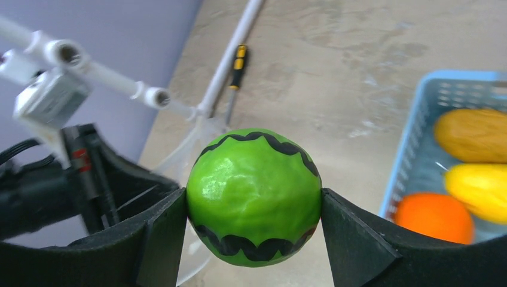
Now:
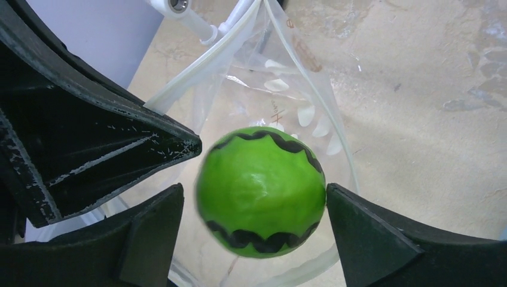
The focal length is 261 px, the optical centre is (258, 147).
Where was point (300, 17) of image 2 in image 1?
[251, 90]
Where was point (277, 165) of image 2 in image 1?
moved
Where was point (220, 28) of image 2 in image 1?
[199, 107]
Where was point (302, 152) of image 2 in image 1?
moved
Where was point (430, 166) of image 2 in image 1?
[348, 179]
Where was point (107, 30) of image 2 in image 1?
[120, 121]
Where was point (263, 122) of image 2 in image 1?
hidden
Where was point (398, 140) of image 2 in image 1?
[325, 164]
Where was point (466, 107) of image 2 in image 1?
[362, 133]
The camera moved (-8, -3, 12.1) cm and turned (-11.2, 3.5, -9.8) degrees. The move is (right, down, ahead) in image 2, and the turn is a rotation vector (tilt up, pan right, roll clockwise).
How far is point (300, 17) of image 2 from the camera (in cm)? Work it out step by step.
In image 1: (251, 90)
Lens distortion: small
Without the rotation = (251, 90) rotated by (11.2, -3.5, 9.8) degrees = (249, 32)
Parallax in x = 249 - 300 = -51 px
Pixels from centre = 249 - 258 = -9 px
Depth = (focal length * move right - pixels from centre * move ahead) / parallax = (261 * (-8) - (-9) * 12.1) / (-51) = (-2088 - (-108.9)) / (-51) = -1979.1 / (-51) = 38.8 cm
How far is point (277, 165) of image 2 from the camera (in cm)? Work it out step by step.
In image 1: it moved, so can't triangulate
Depth: about 13.1 cm
